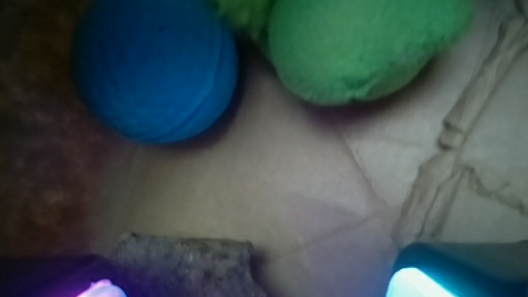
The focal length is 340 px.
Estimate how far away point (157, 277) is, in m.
0.074
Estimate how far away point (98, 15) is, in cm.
7.6
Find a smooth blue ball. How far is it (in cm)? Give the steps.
Location: (156, 60)
Edge pixels: (95, 1), (214, 120)
Apparent size = sqrt((214 - 95)**2 + (120 - 1)**2) = 168 px
Physical size ~ 3.9 cm
Distance from the camera = focal length * physical size / apparent size = 340 * 3.9 / 168 = 7.9 cm
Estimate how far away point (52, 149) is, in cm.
9.8
